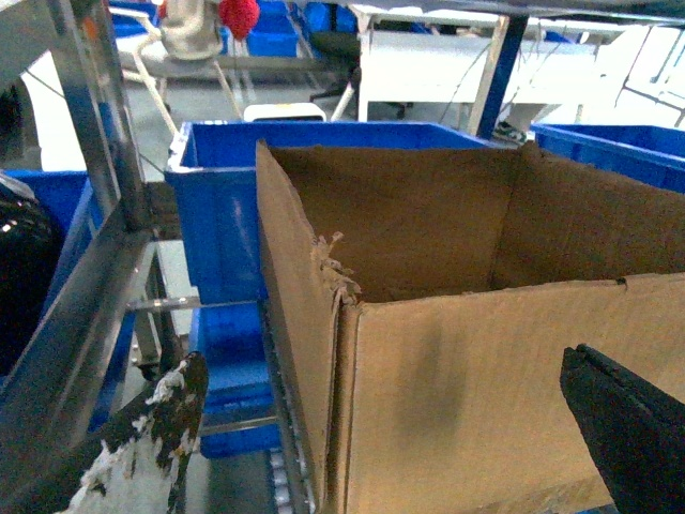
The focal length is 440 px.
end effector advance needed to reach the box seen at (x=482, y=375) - 70 mm.
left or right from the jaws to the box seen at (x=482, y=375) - Right.
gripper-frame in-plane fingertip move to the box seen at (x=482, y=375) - Right: 51 mm, down: 74 mm.
